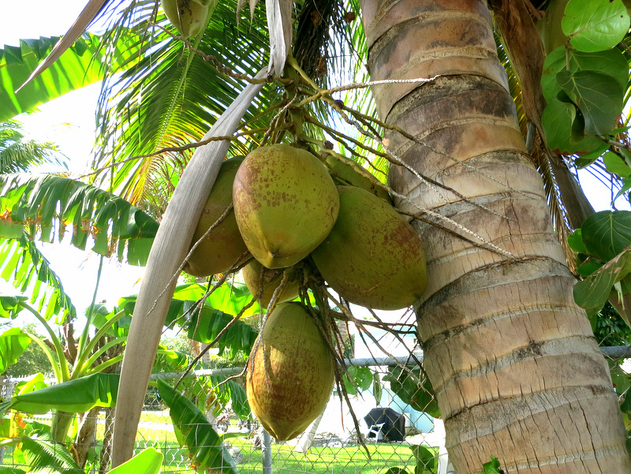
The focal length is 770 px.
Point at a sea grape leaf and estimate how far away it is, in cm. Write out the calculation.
Pixel: (594, 98)
Edges: (569, 71), (614, 125)
Span in pixels = √((614 - 569)² + (125 - 71)²) = 70 px
Real span ≈ 13.5 cm
Depth = focal length × real span / span in pixels = 770 × 13.5 / 70 = 148.5 cm
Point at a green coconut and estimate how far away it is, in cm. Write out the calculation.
Pixel: (289, 372)
Edges: (284, 438), (293, 303)
Span in pixels = √((293 - 284)² + (438 - 303)²) = 135 px
Real span ≈ 24.7 cm
Depth = focal length × real span / span in pixels = 770 × 24.7 / 135 = 140.9 cm
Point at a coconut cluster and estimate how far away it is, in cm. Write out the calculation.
Pixel: (295, 234)
Edges: (295, 435), (307, 151)
Span in pixels = √((307 - 295)² + (435 - 151)²) = 284 px
Real span ≈ 51.0 cm
Depth = focal length × real span / span in pixels = 770 × 51.0 / 284 = 138.3 cm
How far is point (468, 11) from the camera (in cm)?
155.7
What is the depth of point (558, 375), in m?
1.279
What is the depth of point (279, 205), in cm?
128.4
